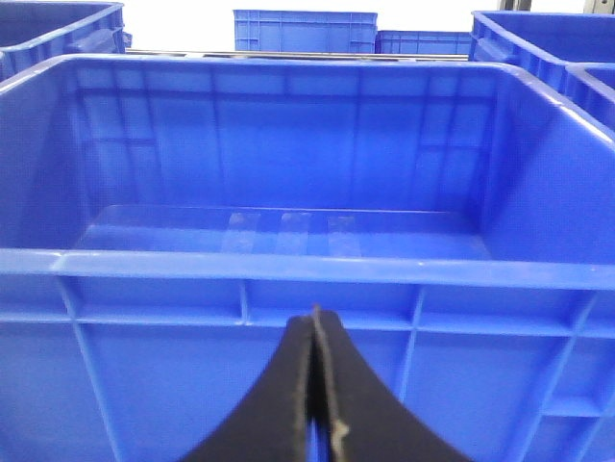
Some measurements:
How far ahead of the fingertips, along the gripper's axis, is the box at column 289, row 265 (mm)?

62mm

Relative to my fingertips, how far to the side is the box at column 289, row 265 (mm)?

Left by 9mm

